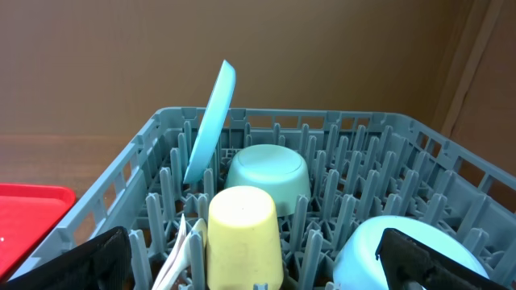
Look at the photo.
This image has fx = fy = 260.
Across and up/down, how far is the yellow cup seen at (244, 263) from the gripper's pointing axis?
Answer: 9 mm left, 103 mm down
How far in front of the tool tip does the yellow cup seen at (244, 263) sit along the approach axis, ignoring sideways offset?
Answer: 79 mm
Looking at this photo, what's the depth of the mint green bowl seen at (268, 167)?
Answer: 322 mm
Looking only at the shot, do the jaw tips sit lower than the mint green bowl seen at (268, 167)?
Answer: yes
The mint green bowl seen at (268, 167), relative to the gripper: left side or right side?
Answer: right
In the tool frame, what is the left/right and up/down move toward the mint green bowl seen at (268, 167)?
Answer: 14 mm right, 89 mm down
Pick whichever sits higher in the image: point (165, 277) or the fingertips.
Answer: the fingertips
